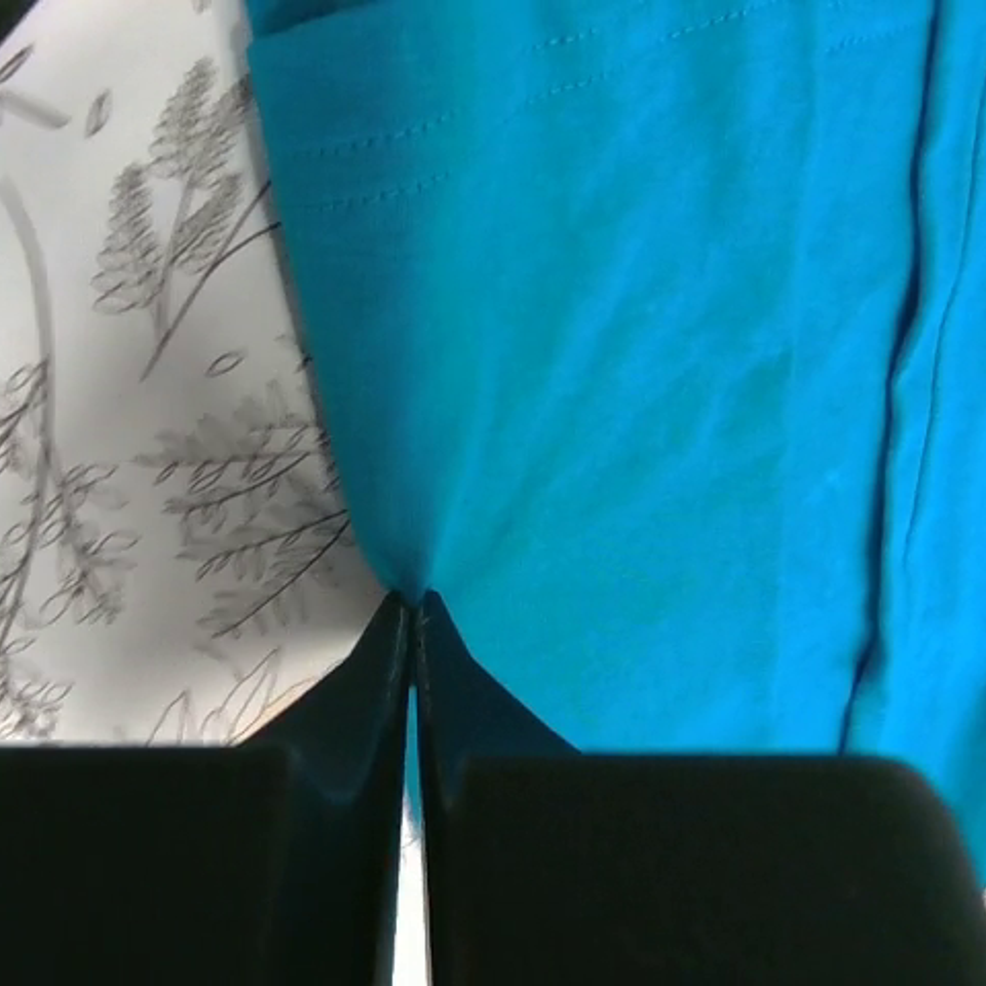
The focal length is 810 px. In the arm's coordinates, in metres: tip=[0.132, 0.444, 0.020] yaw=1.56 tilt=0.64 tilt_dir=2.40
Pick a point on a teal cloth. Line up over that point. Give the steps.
Teal cloth: at (685, 288)
Spot straight below the gripper: (407, 602)
Gap right in the picture ≈ 0.057 m
Gap up in the picture ≈ 0.054 m
Picture right, in the arm's axes = (cos(yaw), sin(yaw)) = (cos(1.56), sin(1.56)) = (0.011, 1.000)
Picture up, in the arm's axes = (-sin(yaw), cos(yaw)) = (-1.000, 0.011)
Move = gap right × picture right + gap up × picture up = 0.057 × (0.011, 1.000) + 0.054 × (-1.000, 0.011) = (-0.053, 0.058) m
Target = tip + move = (0.132, 0.444) + (-0.053, 0.058) = (0.079, 0.502) m
Length of the move = √((-0.053)² + 0.058²) = 0.079 m
Lined up already (within 0.02 m)? 0.079 ≥ 0.02, so no
